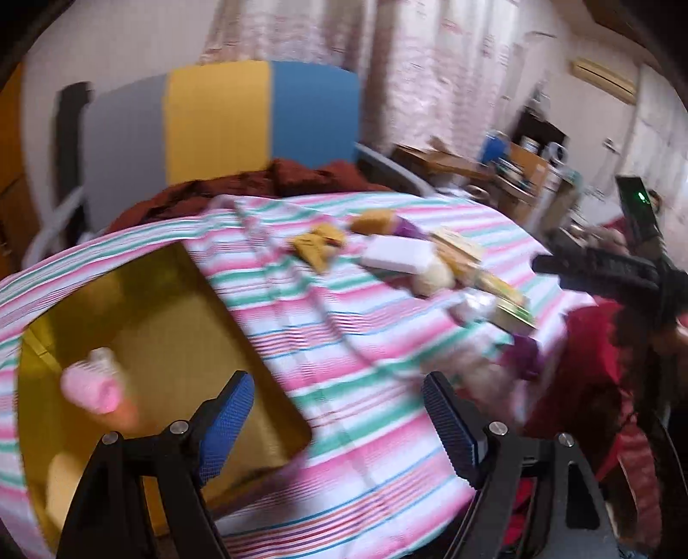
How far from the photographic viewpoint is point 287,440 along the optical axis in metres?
0.194

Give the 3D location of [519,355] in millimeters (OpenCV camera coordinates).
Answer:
(229, 70, 273)

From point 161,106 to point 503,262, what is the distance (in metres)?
1.112

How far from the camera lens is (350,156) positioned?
0.982 m

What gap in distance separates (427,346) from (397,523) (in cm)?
19.3

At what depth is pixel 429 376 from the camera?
4.15 inches

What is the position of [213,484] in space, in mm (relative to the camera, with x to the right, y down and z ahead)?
(-98, 145, 155)

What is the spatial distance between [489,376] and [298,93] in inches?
40.67

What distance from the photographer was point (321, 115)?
837 millimetres

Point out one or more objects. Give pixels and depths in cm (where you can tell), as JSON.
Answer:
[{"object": "pink bottle", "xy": [93, 383]}, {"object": "yellow box", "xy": [181, 327], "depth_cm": 25.2}]

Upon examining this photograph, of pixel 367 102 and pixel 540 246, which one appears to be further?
pixel 367 102

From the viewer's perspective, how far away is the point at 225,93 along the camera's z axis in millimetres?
639

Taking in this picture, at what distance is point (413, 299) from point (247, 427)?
0.837ft

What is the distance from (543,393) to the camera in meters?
0.251

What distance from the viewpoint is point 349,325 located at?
0.283 m

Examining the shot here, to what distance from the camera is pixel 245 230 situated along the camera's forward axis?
0.386 m

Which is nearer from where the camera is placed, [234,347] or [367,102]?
[234,347]

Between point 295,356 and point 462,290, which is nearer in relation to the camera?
point 295,356
